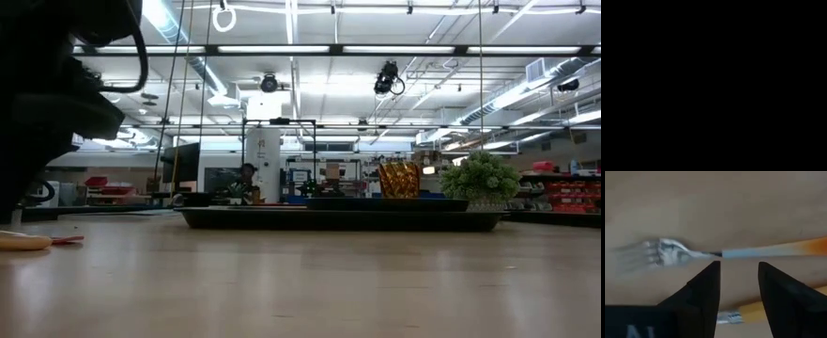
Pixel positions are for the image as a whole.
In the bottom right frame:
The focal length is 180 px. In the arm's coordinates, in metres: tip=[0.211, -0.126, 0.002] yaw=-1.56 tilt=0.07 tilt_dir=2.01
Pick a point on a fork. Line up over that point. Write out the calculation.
Fork: pixel (769, 249)
Spot straight below the gripper: (741, 254)
Offset right in the image ≈ 0.019 m
Offset up in the image ≈ 0.005 m
Image right, in the arm's axes = (cos(yaw), sin(yaw)) = (cos(-1.56), sin(-1.56)) = (0.011, -1.000)
Image up, in the arm's axes = (-sin(yaw), cos(yaw)) = (1.000, 0.011)
Move = offset right × image right + offset up × image up = 0.019 × (0.011, -1.000) + 0.005 × (1.000, 0.011) = (0.005, -0.019) m
Target = tip + move = (0.211, -0.126) + (0.005, -0.019) = (0.216, -0.145) m
Distance to move = √(0.005² + (-0.019)²) = 0.01965 m
Lined up before the move (within 0.02 m)? 0.01965 < 0.02, so yes
